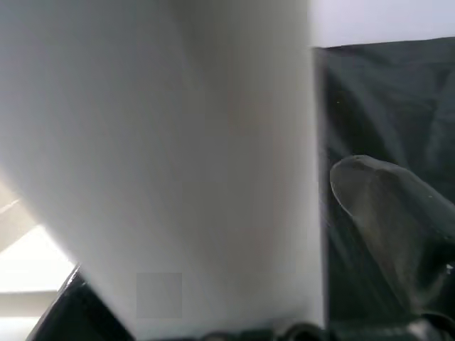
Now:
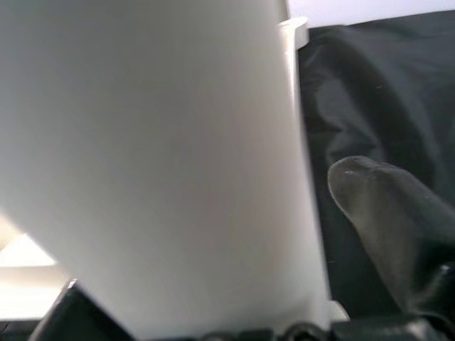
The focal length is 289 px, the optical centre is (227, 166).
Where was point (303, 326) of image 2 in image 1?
on the gripper
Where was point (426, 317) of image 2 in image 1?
on the gripper
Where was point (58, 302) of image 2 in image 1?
on the gripper
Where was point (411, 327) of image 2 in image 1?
on the gripper
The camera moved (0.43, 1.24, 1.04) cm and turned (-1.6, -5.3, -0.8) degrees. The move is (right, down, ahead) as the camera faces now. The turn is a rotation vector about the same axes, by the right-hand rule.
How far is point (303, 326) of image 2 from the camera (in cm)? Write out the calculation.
In image 1: it moves with the camera, so can't triangulate
Estimated depth ≈ 5.7 cm
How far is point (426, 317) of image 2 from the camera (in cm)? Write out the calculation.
In image 1: it moves with the camera, so can't triangulate
Estimated depth ≈ 6.5 cm
